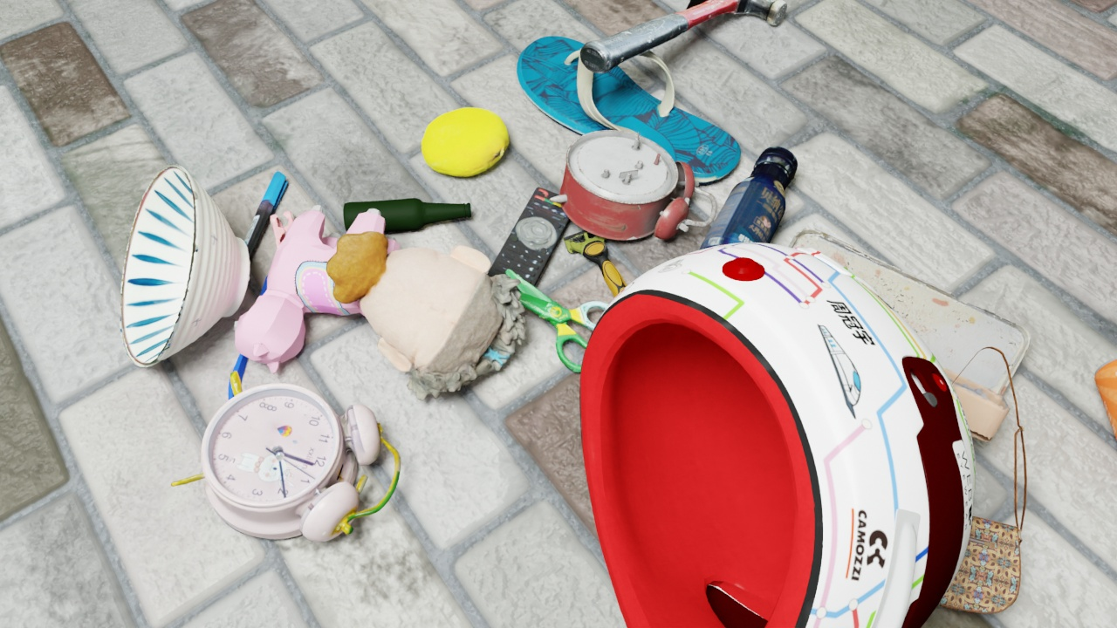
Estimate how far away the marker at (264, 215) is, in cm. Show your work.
Opposite edges: (283, 174), (247, 249)
True span across the view ≈ 8.3 cm
Apparent span = √((283 − 247)² + (249 − 174)²) = 83 px
Focal length ≈ 800 px
Distance from the camera = focal length × true span / apparent span = 800 × 8.3 / 83 = 80.0 cm
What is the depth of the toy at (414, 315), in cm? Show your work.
Opposite edges: (334, 295), (519, 296)
True span across the view ≈ 15.7 cm
Apparent span = √((519 − 334)² + (296 − 295)²) = 185 px
Distance from the camera = focal length × true span / apparent span = 800 × 15.7 / 185 = 67.9 cm
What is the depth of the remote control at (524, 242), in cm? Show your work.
Opposite edges: (538, 187), (490, 276)
True span across the view ≈ 9.8 cm
Apparent span = √((538 − 490)² + (276 − 187)²) = 101 px
Distance from the camera = focal length × true span / apparent span = 800 × 9.8 / 101 = 77.6 cm
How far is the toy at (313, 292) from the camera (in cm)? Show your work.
Opposite edges: (323, 213), (269, 370)
True span across the view ≈ 14.9 cm
Apparent span = √((323 − 269)² + (370 − 213)²) = 166 px
Distance from the camera = focal length × true span / apparent span = 800 × 14.9 / 166 = 71.8 cm
